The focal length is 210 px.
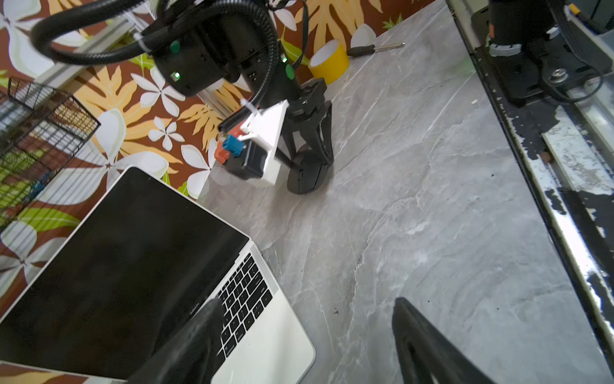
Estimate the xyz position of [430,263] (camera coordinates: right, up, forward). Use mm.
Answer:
(124, -68, 214)

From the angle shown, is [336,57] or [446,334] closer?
[446,334]

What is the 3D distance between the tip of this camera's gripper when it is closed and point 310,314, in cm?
18.9

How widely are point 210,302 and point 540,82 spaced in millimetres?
352

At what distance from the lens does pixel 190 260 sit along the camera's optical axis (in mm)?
354

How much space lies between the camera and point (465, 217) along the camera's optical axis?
0.215 metres

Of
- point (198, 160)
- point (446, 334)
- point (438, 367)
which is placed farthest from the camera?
point (198, 160)

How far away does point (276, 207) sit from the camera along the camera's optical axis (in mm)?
406

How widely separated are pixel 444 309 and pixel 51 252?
27.32 inches

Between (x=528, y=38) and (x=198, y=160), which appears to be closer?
(x=528, y=38)

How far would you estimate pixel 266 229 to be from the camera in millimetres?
391

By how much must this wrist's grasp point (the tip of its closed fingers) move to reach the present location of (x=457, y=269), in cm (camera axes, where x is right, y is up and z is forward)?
(14.0, -1.9, 10.3)

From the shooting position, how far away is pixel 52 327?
294 millimetres

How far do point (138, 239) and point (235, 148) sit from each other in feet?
0.759

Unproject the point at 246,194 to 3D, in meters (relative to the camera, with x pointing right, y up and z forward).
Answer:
(-0.137, -0.009, 0.499)

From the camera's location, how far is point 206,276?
373 millimetres

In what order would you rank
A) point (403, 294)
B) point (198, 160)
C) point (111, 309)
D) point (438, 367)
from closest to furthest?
point (438, 367) < point (403, 294) < point (111, 309) < point (198, 160)

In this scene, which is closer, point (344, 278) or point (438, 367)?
point (438, 367)

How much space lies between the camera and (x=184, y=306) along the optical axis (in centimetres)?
37.2

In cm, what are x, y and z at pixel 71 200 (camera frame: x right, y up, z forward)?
(-52.3, -2.3, 48.0)

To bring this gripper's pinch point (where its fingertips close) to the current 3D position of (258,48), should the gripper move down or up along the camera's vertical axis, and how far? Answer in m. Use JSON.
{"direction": "up", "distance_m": 0.185}

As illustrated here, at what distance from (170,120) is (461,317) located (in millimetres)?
820

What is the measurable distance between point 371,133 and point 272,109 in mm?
182

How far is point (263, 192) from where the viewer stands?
45.9cm

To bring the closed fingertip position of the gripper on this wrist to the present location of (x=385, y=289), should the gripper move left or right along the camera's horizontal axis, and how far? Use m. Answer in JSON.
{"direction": "right", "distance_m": 0.084}

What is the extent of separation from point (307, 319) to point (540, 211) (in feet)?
0.819

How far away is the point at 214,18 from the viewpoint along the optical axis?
0.211 m
